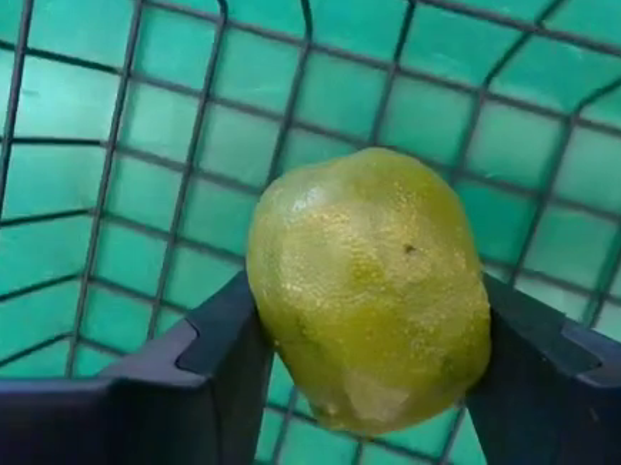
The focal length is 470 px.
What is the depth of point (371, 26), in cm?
14.5
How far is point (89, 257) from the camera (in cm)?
17.0
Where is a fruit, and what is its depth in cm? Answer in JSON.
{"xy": [364, 266], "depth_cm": 7.6}
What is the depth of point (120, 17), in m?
0.157
